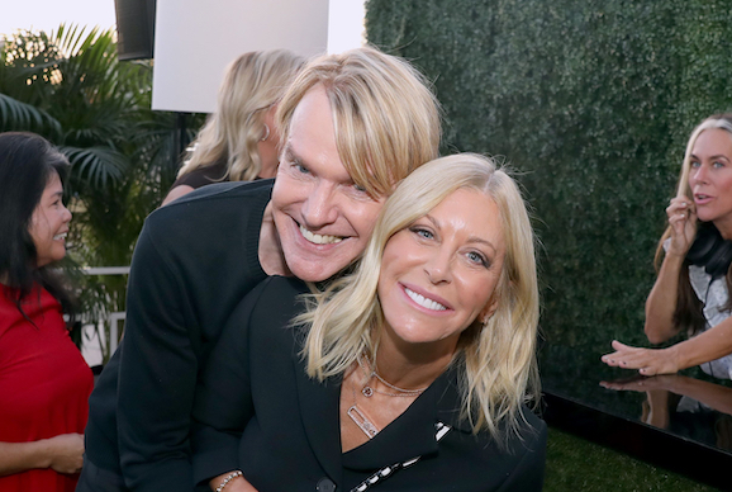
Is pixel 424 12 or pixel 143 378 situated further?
pixel 424 12

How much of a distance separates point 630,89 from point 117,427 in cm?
387

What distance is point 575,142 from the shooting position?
217 inches

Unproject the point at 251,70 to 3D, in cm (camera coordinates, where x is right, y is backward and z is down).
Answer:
(-27, -259, -40)

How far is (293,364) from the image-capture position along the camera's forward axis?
5.04ft

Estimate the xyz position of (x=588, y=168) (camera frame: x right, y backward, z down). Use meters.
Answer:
(1.06, -5.45, -0.36)

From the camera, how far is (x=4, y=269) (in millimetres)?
2213

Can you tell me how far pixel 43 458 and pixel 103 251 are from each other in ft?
15.1

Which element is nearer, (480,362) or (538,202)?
(480,362)

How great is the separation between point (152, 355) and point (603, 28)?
420cm

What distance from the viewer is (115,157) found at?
6.37 metres

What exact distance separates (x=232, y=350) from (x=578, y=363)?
1.46 metres

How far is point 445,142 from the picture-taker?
230 inches

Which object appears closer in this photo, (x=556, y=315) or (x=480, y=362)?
(x=480, y=362)

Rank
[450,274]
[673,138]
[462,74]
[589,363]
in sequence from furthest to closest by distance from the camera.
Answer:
[462,74]
[673,138]
[589,363]
[450,274]

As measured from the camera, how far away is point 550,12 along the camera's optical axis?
18.5 feet

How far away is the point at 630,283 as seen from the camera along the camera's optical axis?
526 cm

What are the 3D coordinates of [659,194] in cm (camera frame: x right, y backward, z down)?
(131, -513, -22)

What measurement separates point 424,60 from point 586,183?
1506 millimetres

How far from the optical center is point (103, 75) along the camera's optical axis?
6.88 meters

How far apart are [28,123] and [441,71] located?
2.38m

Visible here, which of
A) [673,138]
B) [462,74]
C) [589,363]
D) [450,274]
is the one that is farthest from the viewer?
[462,74]

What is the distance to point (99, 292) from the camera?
6408 millimetres
